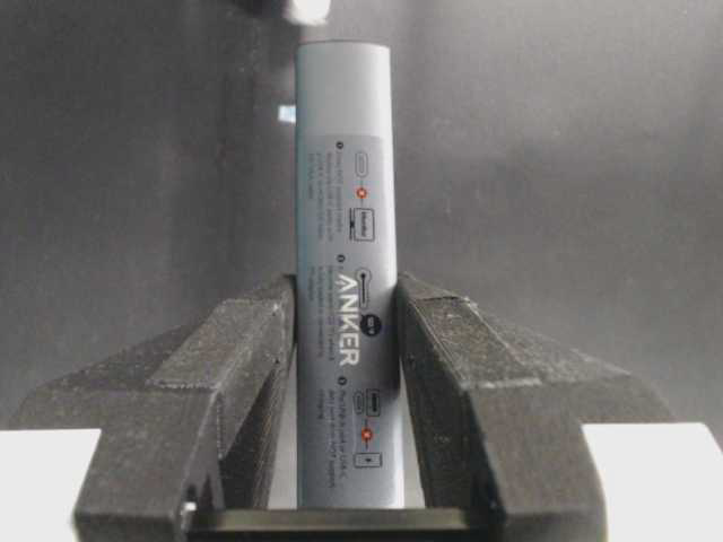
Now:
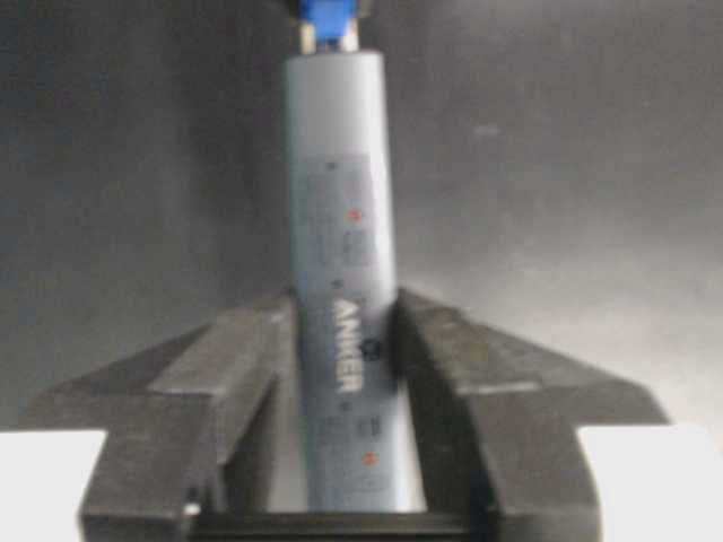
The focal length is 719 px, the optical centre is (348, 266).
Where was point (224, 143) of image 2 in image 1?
[223, 36]
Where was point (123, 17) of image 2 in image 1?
out of view
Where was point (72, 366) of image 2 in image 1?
[32, 204]
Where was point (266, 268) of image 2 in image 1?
[239, 151]
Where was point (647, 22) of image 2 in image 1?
[598, 20]
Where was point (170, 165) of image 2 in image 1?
[169, 44]
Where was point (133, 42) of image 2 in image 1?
out of view
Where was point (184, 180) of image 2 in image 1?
[179, 59]
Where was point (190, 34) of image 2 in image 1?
out of view
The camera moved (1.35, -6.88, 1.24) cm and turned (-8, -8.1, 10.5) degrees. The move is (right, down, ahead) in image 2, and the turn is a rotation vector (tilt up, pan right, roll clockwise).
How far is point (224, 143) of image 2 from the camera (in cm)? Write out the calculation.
In image 1: (223, 36)
Lens distortion: small
Without the rotation = (223, 36) rotated by (8, 8.1, -10.5) degrees = (271, -56)
Shift in y = -56 - 143 = -199 px
Pixels from centre = -56 - 266 = -322 px
Depth = (focal length * move down - pixels from centre * move ahead) / shift = (719 * (-6.88) - (-322) * 1.24) / (-199) = (-4946.72 - (-399.28)) / (-199) = -4547.44 / (-199) = 22.9 cm
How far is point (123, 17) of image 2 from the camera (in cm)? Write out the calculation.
In image 1: out of view, so can't triangulate
Depth ≈ 22.9 cm
